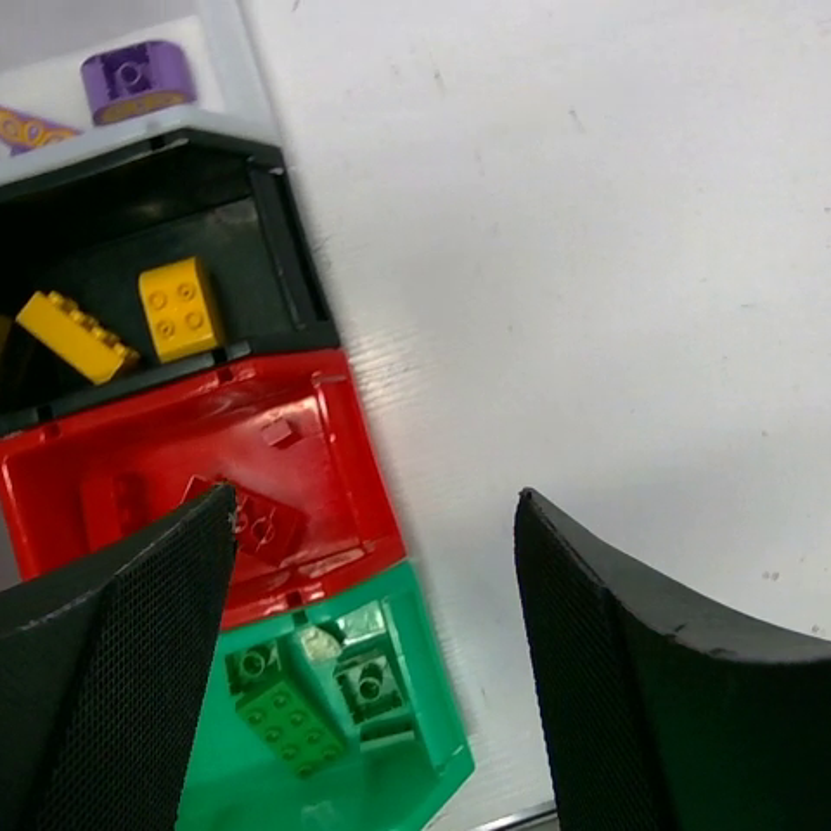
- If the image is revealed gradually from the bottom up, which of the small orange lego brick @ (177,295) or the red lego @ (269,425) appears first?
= the red lego
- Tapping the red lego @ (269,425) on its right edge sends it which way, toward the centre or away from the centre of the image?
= away from the centre
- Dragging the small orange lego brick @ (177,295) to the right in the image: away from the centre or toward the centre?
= toward the centre
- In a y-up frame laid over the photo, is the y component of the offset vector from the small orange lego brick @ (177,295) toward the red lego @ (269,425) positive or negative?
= negative
